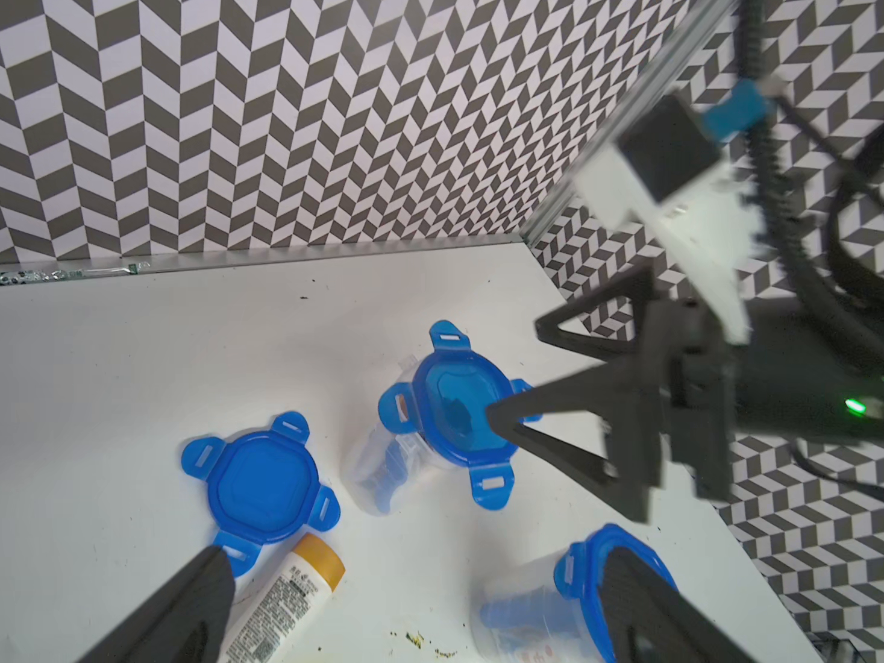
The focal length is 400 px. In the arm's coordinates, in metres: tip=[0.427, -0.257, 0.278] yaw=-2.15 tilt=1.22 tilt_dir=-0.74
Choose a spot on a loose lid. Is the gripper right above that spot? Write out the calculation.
Loose lid: pixel (261, 484)
Where the gripper would land: (237, 653)
Gap right in the image: about -0.007 m (as if seen from straight overhead; perspective puts the point's pixel right of the landing spot)
Gap up in the image: about 0.102 m
Image right, in the arm's axes = (cos(yaw), sin(yaw)) = (cos(-2.15), sin(-2.15)) = (-0.547, -0.837)
Image up, in the arm's axes = (-sin(yaw), cos(yaw)) = (0.837, -0.547)
Move = gap right * image right + gap up * image up = -0.007 * (-0.547, -0.837) + 0.102 * (0.837, -0.547) = (0.089, -0.050) m
Goal = tip + move = (0.427, -0.257) + (0.089, -0.050) = (0.516, -0.307) m
Distance to move = sqrt(0.089^2 + (-0.050)^2) = 0.102 m
Lined up (within 0.02 m)? 0.102 >= 0.02, so no
